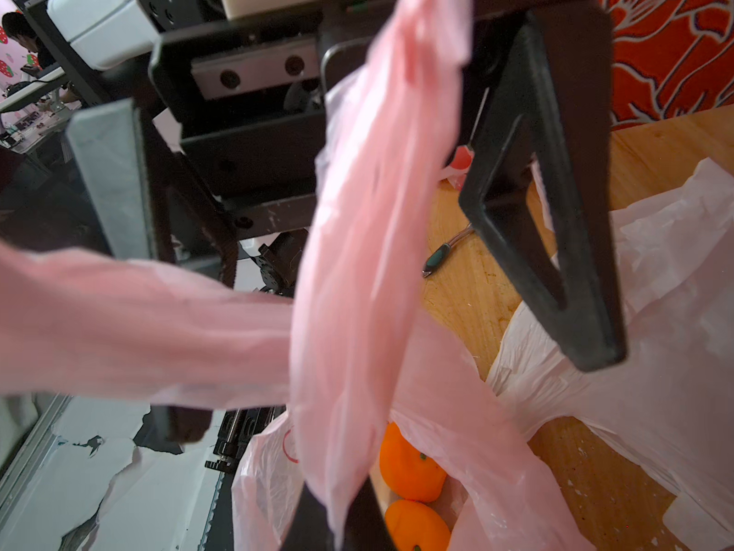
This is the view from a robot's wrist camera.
the point at (112, 140) z-depth ... 72 millimeters
nearer to lens (the point at (183, 508) / the point at (536, 76)) ... the point at (536, 76)
the point at (401, 463) camera distance ... 324 millimeters
more remote of the point at (166, 38) and the point at (419, 467) ... the point at (419, 467)
the point at (183, 508) distance from the point at (166, 38) ... 502 millimeters
the point at (217, 94) range from camera ... 94 millimeters
